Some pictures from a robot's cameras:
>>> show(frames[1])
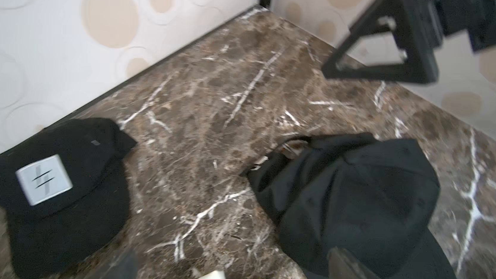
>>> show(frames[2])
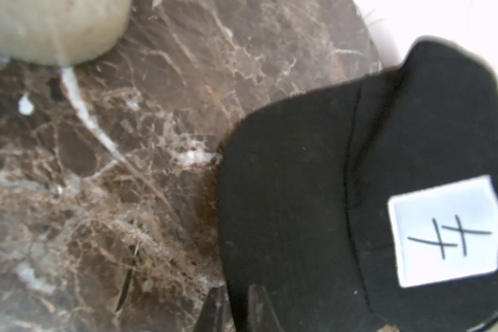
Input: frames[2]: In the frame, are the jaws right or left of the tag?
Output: left
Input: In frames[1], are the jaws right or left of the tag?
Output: right
